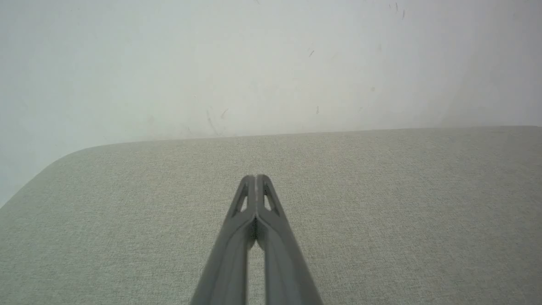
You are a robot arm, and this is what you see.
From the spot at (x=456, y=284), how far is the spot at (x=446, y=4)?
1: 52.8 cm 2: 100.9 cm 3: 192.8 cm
1
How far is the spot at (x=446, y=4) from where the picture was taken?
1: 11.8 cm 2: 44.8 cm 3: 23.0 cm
2
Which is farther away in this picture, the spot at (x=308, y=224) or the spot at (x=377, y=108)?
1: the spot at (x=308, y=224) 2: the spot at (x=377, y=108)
2
